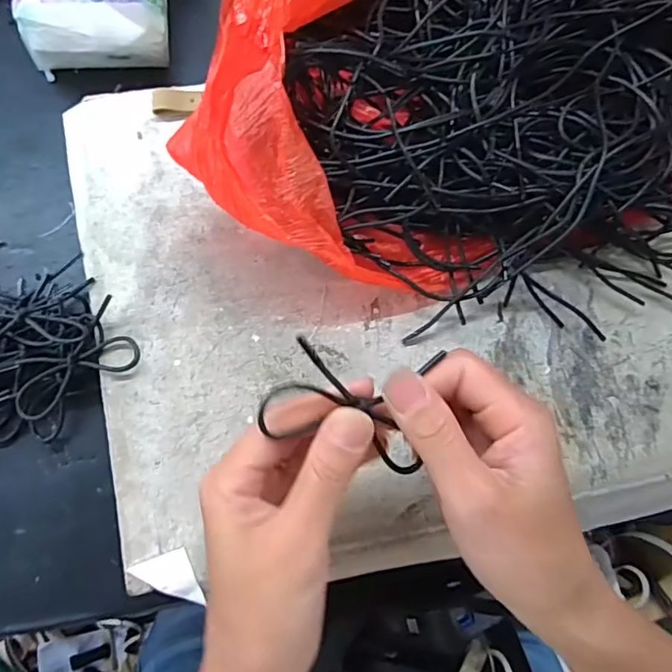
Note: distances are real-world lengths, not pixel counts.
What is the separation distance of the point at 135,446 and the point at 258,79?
20.3 centimetres

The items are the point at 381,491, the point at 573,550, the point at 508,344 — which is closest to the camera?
the point at 573,550

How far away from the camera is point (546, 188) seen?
308 mm

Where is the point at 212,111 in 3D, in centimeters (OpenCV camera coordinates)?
(-5.9, -10.6, 24.3)

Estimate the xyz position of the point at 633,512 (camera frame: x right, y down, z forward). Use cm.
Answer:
(16.9, 9.9, 33.4)

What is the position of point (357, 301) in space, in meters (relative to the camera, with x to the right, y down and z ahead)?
(0.011, -0.023, 0.328)

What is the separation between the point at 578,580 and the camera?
21.9 cm

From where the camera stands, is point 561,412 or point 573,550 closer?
point 573,550

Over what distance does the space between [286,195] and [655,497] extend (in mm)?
272

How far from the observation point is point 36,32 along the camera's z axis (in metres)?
0.314

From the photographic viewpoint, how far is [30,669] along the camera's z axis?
85.9 centimetres

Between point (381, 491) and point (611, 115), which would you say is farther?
point (611, 115)

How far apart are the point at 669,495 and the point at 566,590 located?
6.35 inches

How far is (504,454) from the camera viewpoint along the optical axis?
223mm

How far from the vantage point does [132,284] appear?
30.8cm

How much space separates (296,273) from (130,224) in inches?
4.12

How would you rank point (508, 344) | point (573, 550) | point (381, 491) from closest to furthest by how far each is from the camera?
point (573, 550), point (381, 491), point (508, 344)

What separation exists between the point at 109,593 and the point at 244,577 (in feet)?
0.467

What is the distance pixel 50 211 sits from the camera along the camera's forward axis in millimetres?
338

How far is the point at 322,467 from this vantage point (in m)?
0.212

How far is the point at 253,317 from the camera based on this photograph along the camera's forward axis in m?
0.315

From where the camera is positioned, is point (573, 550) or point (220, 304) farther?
point (220, 304)

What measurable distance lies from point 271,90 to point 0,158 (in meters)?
0.207
